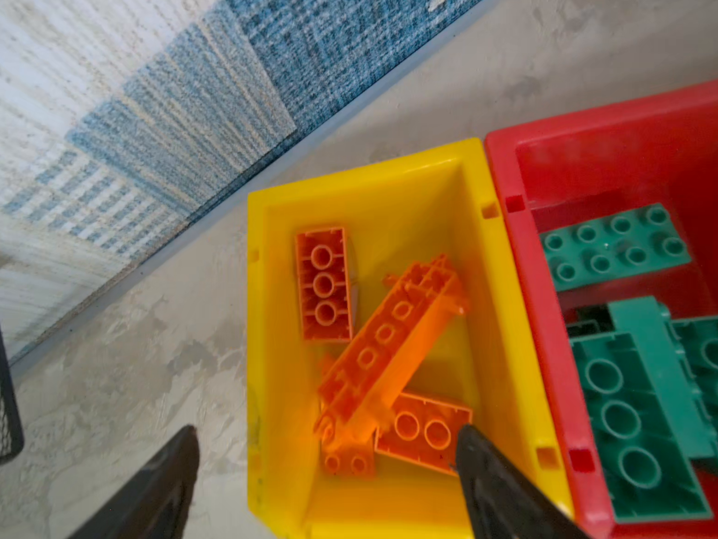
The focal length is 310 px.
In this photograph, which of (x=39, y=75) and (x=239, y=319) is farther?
(x=239, y=319)

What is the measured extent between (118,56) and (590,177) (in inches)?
10.59

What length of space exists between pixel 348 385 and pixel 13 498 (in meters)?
0.324

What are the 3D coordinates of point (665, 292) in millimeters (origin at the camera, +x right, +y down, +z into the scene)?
(164, 11, 187)

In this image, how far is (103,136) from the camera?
0.186m

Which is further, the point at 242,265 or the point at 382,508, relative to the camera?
the point at 242,265

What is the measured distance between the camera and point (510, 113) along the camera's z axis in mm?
229

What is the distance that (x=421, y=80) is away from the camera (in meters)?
0.249

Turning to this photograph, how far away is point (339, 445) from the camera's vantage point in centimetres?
18.8

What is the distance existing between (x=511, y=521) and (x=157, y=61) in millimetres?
252

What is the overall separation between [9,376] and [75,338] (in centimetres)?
10.3

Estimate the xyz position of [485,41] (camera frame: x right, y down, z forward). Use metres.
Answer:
(0.096, -0.164, 0.246)

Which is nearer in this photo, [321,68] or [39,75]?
[39,75]

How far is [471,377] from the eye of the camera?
19.2cm

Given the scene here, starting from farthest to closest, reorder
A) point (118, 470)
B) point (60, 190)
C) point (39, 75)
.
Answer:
point (118, 470) → point (60, 190) → point (39, 75)

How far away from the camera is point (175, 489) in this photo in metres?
0.075

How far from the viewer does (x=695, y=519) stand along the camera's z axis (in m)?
0.130

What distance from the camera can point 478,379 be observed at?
0.187 meters

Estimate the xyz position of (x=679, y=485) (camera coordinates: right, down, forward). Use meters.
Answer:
(0.122, 0.077, 0.135)

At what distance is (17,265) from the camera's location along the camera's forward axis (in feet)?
0.706

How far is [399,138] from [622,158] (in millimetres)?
131

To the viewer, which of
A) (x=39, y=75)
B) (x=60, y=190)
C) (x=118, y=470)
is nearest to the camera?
(x=39, y=75)

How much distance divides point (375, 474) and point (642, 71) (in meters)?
0.292
